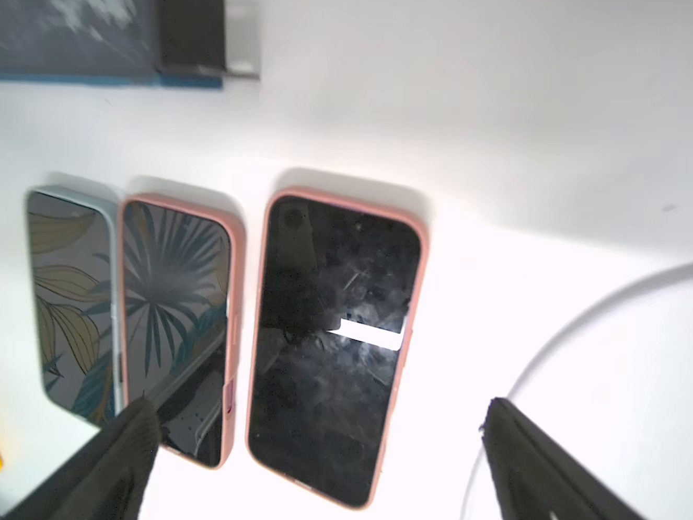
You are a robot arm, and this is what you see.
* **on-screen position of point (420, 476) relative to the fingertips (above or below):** below
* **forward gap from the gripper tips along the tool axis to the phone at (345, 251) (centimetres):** 7.1
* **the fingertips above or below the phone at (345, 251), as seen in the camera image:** below
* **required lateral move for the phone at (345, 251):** right
